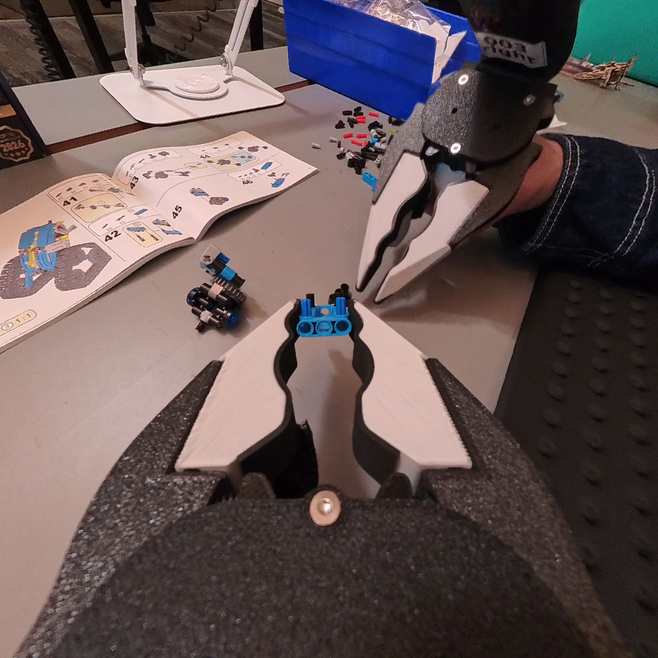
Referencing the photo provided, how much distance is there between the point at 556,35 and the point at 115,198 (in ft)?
1.07

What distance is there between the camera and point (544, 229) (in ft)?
0.79

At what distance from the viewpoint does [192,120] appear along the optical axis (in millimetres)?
370

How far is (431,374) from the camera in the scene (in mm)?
88

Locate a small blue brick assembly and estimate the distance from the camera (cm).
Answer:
(323, 322), 12.0 cm

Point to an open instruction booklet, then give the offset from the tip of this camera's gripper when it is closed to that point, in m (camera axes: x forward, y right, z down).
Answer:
[142, 199], offset (0.115, -0.180, -0.111)

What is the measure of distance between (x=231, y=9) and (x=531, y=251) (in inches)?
186.16

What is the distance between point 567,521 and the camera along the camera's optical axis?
14.2 cm

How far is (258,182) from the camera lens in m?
0.30

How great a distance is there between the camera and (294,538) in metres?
0.05

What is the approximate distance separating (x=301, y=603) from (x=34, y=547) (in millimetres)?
173

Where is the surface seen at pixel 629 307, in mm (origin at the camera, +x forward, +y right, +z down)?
(236, 257, -18)

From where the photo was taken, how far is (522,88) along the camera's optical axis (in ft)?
0.54

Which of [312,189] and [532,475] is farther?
[312,189]

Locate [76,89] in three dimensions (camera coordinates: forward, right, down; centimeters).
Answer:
(37.3, -34.1, -32.4)

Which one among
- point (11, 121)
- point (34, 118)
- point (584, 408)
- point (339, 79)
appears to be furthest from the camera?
point (339, 79)

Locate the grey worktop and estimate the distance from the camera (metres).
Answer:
(107, 391), 0.171 metres

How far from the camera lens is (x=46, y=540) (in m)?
0.13

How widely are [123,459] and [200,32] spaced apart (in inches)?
151.38

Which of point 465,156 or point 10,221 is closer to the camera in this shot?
point 465,156
